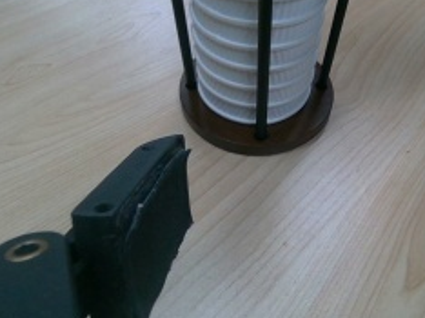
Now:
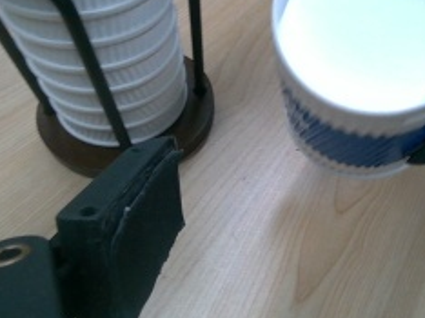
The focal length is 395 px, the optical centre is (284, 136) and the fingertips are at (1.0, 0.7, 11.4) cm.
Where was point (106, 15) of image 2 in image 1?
[283, 0]
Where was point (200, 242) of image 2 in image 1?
[310, 228]
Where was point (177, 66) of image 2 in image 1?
[313, 59]
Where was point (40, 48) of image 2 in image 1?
[217, 22]
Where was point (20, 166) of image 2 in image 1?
[163, 129]
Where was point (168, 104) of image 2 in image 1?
[299, 92]
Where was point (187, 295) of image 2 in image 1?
[297, 275]
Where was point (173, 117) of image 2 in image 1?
[299, 104]
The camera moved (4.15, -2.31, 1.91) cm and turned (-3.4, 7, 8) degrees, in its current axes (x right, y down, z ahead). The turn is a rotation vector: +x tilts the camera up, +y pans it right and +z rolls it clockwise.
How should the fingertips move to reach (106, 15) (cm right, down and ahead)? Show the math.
Match in image 1: (283, 0)
Lens distortion: small
With the camera's turn undone = (283, 0) rotated by (3.4, -7, -8) degrees = (213, -23)
Disparity in x = 213 − 106 = 107 px
Pixels from centre = 213 − 284 = -71 px
Depth = (focal length × move right − pixels from centre × move ahead) / disparity = (395 × 4.15 − (-71) × 1.91) / 107 = (1639.25 − (-135.61)) / 107 = 1774.86 / 107 = 16.6 cm
Right of the camera = (x − centre x) × depth / focal length = (106 − 284) × 16.6 / 395 = -7.5 cm
Down from the camera = (y − centre y) × depth / focal length = (15 − 136) × 16.6 / 395 = -5.1 cm
From the fingertips = (right, down, depth) − fingertips = (-7.5, -5.1, 16.6) − (1.0, 0.7, 11.4) = (-8.5, -5.8, 5.2) cm
Is that point where the fingertips would close? no
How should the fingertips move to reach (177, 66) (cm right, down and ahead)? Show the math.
Match in image 1: (313, 59)
Lens distortion: small
With the camera's turn undone = (313, 59) rotated by (3.4, -7, -8) degrees = (252, 34)
Disparity in x = 252 − 177 = 75 px
Pixels from centre = 252 − 284 = -32 px
Depth = (focal length × move right − pixels from centre × move ahead) / disparity = (395 × 4.15 − (-32) × 1.91) / 75 = (1639.25 − (-61.12)) / 75 = 1700.37 / 75 = 22.7 cm
Right of the camera = (x − centre x) × depth / focal length = (177 − 284) × 22.7 / 395 = -6.1 cm
Down from the camera = (y − centre y) × depth / focal length = (66 − 136) × 22.7 / 395 = -4.0 cm
From the fingertips = (right, down, depth) − fingertips = (-6.1, -4.0, 22.7) − (1.0, 0.7, 11.4) = (-7.1, -4.7, 11.3) cm
Is that point where the fingertips would close? no
